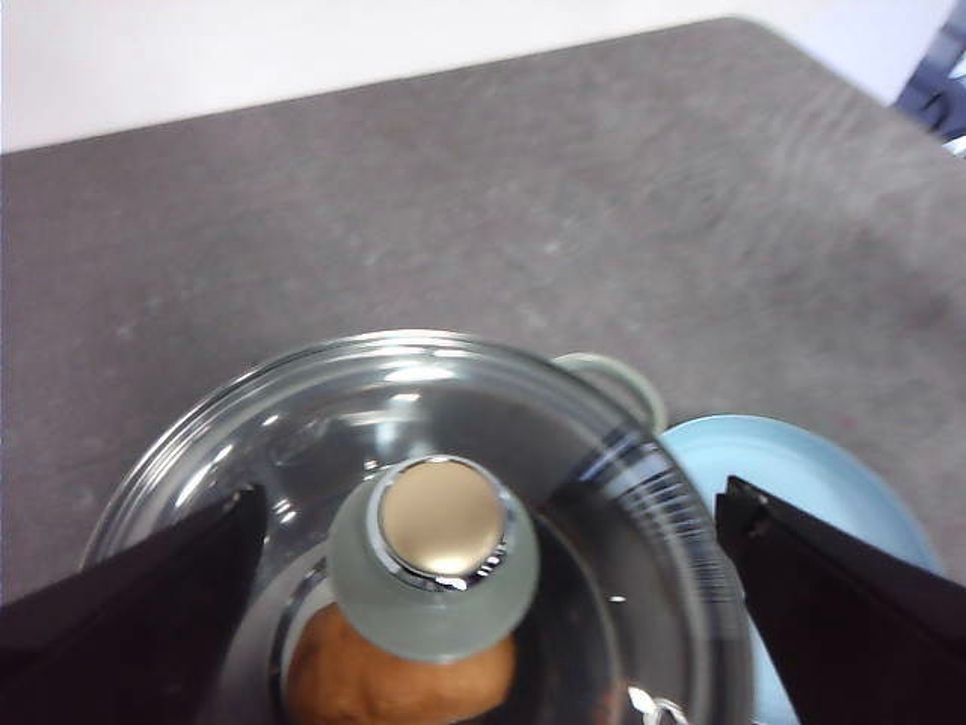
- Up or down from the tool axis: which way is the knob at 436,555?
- down
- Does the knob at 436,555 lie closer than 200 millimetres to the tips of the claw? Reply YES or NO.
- YES
